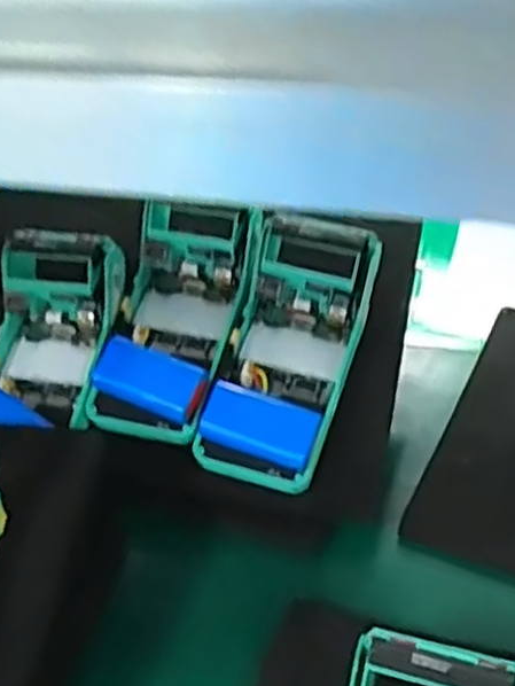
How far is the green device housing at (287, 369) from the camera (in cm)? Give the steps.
Opposite edges: (328, 221), (248, 484)
Real span ≈ 17.5 cm
Span in pixels = √((328 − 248)² + (484 − 221)²) = 275 px
Focal length ≈ 810 px
Distance from the camera = focal length × real span / span in pixels = 810 × 17.5 / 275 = 51.5 cm
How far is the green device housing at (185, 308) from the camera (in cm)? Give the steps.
Opposite edges: (211, 205), (139, 439)
Real span ≈ 16.1 cm
Span in pixels = √((211 − 139)² + (439 − 205)²) = 245 px
Distance from the camera = focal length × real span / span in pixels = 810 × 16.1 / 245 = 53.2 cm
